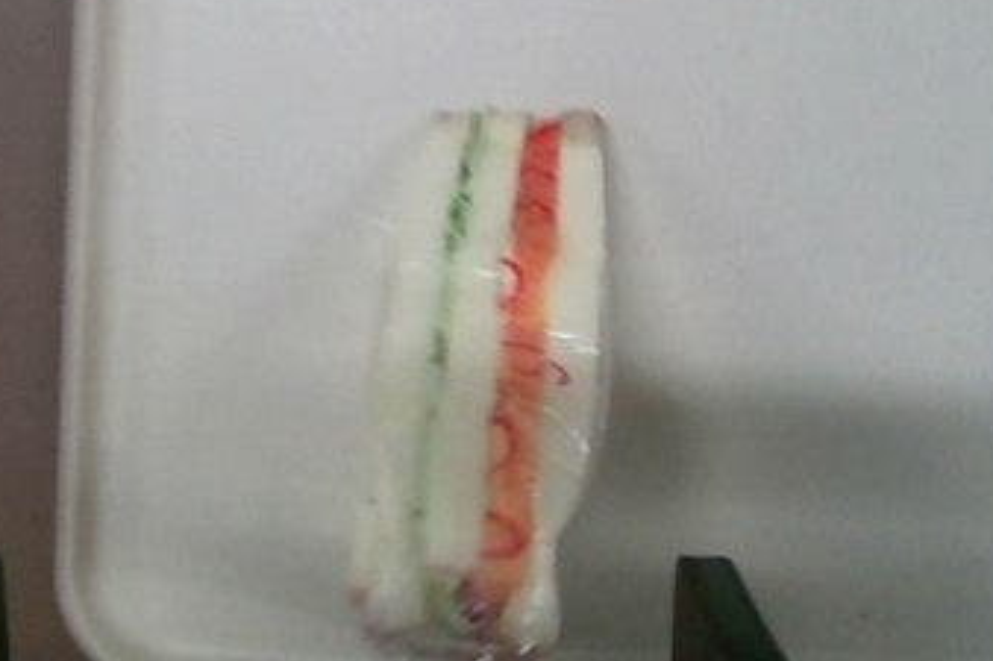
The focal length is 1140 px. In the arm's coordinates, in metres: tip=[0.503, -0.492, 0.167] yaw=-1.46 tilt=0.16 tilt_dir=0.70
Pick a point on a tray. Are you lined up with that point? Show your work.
Tray: pixel (953, 74)
Where the gripper would land: (407, 443)
Error right in the picture ≈ 0.140 m
Error up in the picture ≈ 0.081 m
Picture right, in the arm's axes = (cos(yaw), sin(yaw)) = (cos(-1.46), sin(-1.46)) = (0.111, -0.994)
Picture up, in the arm's axes = (-sin(yaw), cos(yaw)) = (0.994, 0.111)
Move = error right · picture right + error up · picture up = 0.140 · (0.111, -0.994) + 0.081 · (0.994, 0.111) = (0.096, -0.130) m
Goal = tip + move = (0.503, -0.492) + (0.096, -0.130) = (0.599, -0.622) m
Distance to move = √(0.096² + (-0.130)²) = 0.162 m
Lined up (within 0.02 m)? 0.162 ≥ 0.02, so no
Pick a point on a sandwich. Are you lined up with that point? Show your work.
Sandwich: pixel (486, 401)
Where the gripper would land: (407, 443)
Error right in the picture ≈ 0.016 m
Error up in the picture ≈ 0.007 m
Picture right, in the arm's axes = (cos(yaw), sin(yaw)) = (cos(-1.46), sin(-1.46)) = (0.111, -0.994)
Picture up, in the arm's axes = (-sin(yaw), cos(yaw)) = (0.994, 0.111)
Move = error right · picture right + error up · picture up = 0.016 · (0.111, -0.994) + 0.007 · (0.994, 0.111) = (0.009, -0.015) m
Goal = tip + move = (0.503, -0.492) + (0.009, -0.015) = (0.512, -0.507) m
Distance to move = √(0.009² + (-0.015)²) = 0.017 m
Lined up (within 0.02 m)? 0.017 < 0.02, so yes
